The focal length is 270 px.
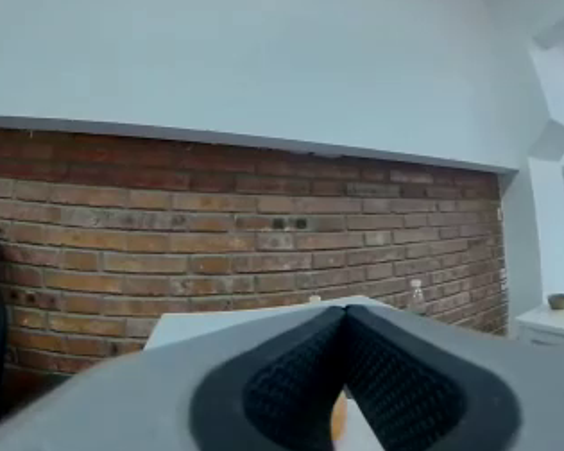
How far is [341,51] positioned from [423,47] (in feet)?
1.460

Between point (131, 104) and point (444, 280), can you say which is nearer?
point (131, 104)

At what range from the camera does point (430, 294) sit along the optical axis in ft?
3.283

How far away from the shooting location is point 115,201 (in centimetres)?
74.8

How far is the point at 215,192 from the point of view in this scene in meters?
0.819

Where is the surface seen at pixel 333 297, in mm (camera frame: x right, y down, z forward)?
(167, 246, 894)

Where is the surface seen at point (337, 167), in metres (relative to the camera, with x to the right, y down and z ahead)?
(0.191, -0.204, 0.920)

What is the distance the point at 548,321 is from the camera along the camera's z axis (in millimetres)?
769

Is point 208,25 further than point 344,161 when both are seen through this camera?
No

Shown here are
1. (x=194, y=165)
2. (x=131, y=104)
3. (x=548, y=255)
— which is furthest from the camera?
(x=548, y=255)

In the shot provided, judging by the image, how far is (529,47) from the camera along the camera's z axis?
0.833 m

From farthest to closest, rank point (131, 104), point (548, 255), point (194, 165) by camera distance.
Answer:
point (548, 255)
point (194, 165)
point (131, 104)

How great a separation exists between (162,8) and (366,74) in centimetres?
71.2

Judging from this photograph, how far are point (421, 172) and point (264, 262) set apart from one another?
735 mm

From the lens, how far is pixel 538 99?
855mm

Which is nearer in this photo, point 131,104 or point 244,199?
point 131,104

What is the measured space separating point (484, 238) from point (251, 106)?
1.215 metres

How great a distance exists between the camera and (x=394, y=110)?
0.849 metres

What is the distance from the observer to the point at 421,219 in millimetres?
1007

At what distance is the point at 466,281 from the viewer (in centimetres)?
106.0

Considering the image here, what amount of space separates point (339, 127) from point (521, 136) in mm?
1033

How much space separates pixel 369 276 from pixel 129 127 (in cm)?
87.5

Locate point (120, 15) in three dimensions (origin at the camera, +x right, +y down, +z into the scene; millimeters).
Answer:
(-516, -598, 633)
